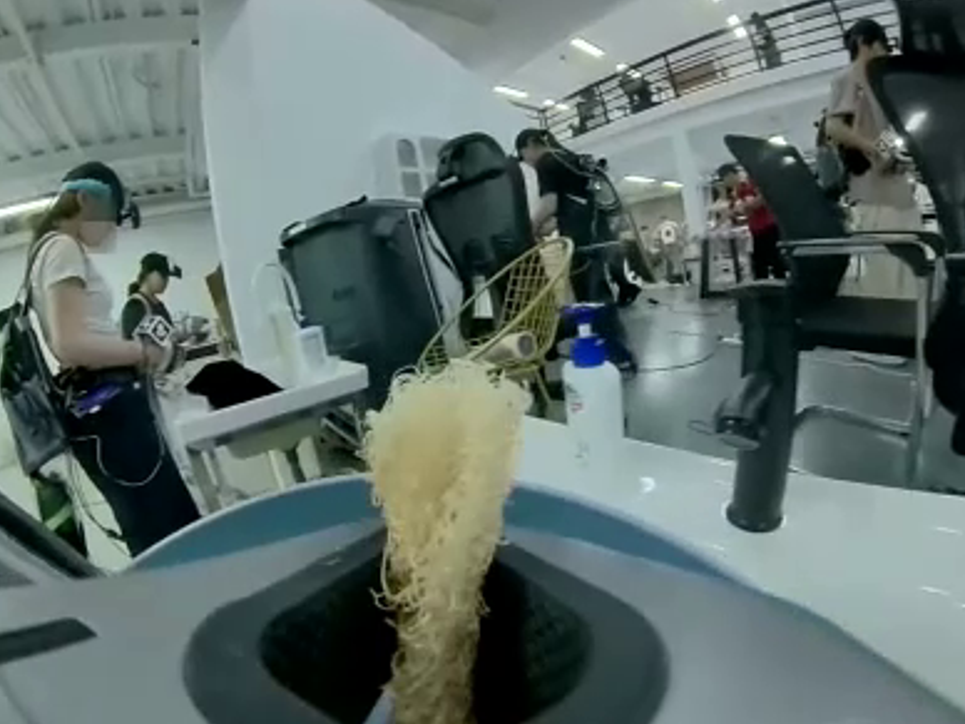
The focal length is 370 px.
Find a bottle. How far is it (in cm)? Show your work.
Position in the image: (590, 379)
Edge pixels: (585, 303), (600, 472)
Span in pixels = sqrt((600 - 585)**2 + (472 - 303)**2) = 170 px
True span ~ 14.9 cm
Depth = focal length * true span / span in pixels = 370 * 14.9 / 170 = 32.4 cm
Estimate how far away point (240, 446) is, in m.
0.836
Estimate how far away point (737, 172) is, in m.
3.855
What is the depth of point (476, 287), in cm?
135.5
